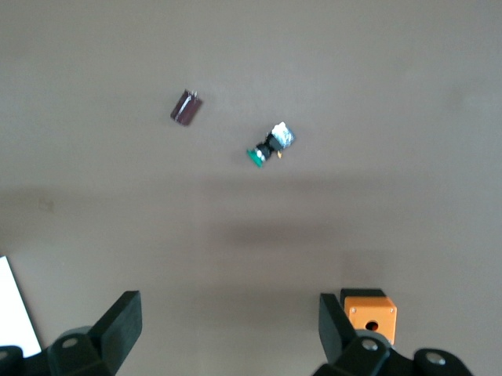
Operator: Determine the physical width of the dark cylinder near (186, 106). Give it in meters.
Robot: 0.034
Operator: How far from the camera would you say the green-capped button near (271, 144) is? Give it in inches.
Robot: 19.3
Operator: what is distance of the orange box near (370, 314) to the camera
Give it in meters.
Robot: 0.501
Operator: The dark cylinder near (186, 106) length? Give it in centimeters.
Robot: 5.9
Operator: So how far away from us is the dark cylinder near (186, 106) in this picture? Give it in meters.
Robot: 0.487
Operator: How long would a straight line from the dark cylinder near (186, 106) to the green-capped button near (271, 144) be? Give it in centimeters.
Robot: 14.9
